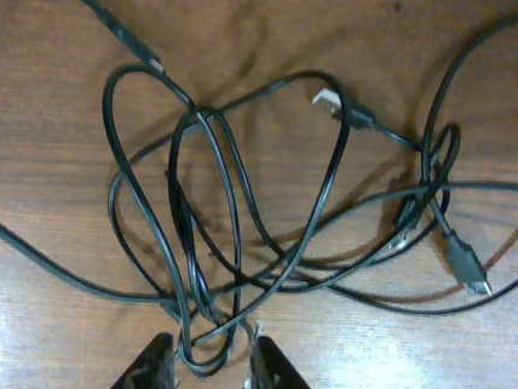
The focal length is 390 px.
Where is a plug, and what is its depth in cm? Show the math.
Pixel: (465, 263)
Edges: (454, 274), (479, 259)
Apparent span = √((479 - 454)² + (274 - 259)²) = 29 px
Actual span ≈ 1.6 cm
Depth = focal length · actual span / apparent span = 390 · 1.6 / 29 = 21.5 cm
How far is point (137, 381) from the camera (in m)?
0.069
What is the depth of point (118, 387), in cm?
6.8
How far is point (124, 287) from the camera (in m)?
0.223
